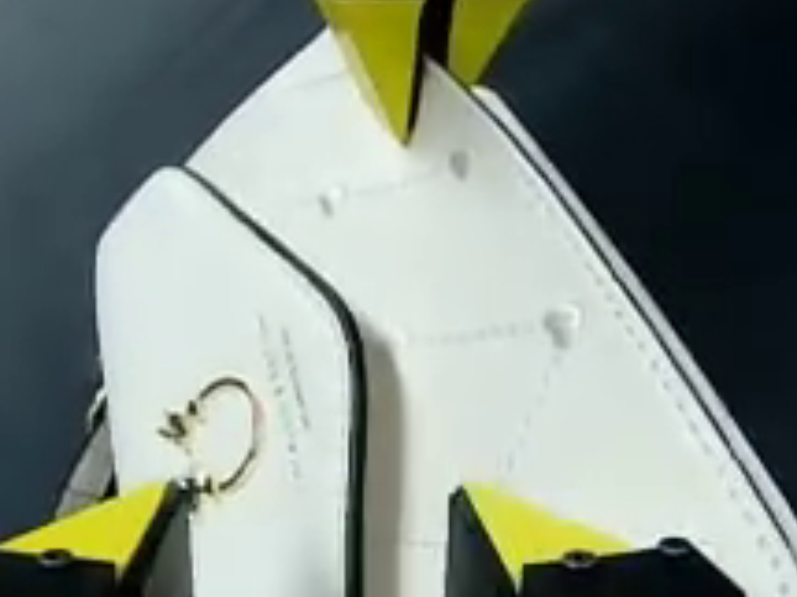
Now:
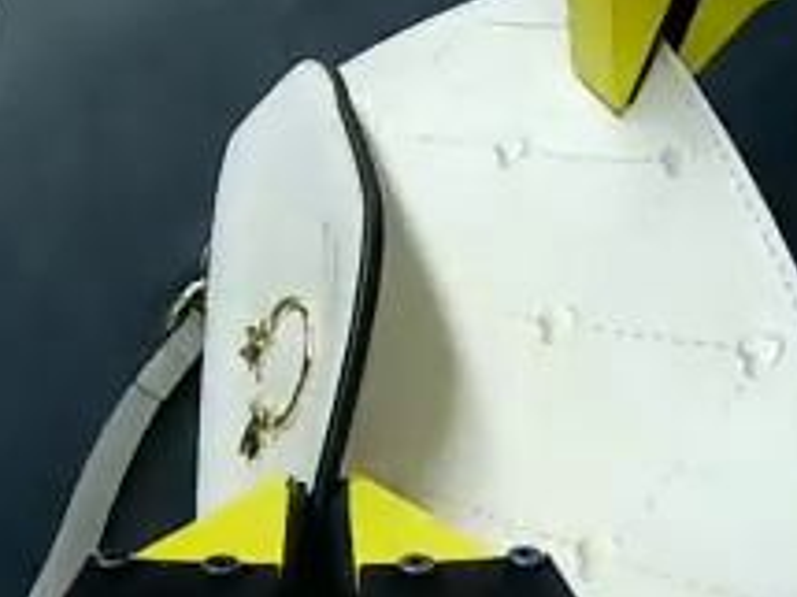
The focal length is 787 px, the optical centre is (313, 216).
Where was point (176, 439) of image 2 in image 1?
hidden
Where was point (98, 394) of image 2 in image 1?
[60, 485]
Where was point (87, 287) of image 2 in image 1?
[41, 387]
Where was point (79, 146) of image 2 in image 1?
[24, 255]
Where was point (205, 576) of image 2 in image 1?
on the gripper
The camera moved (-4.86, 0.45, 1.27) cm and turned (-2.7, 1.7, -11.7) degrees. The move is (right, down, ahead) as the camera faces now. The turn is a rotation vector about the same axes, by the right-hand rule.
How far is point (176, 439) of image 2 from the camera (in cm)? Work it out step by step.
Same point in image 1: hidden, so can't triangulate
Depth by eye: about 24.8 cm
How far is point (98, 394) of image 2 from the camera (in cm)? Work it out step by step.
Same point in image 1: (60, 485)
Lens distortion: too large to triangulate
Depth by eye: about 27.7 cm
